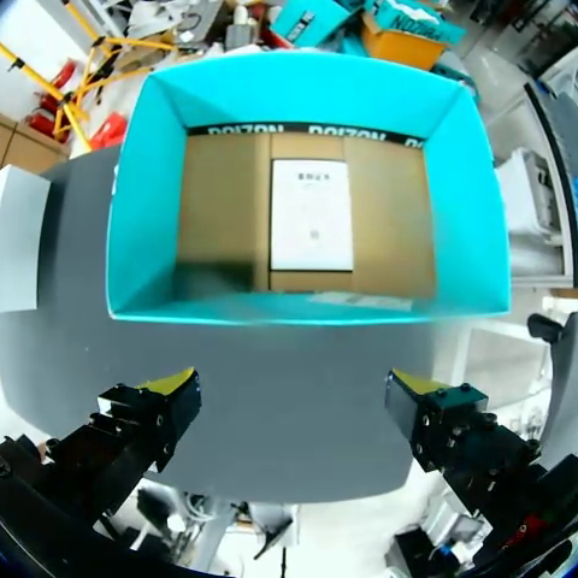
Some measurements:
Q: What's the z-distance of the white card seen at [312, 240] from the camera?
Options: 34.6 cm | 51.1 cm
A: 34.6 cm
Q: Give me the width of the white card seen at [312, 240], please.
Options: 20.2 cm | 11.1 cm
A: 11.1 cm
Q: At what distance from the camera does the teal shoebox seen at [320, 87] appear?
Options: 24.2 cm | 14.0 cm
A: 24.2 cm
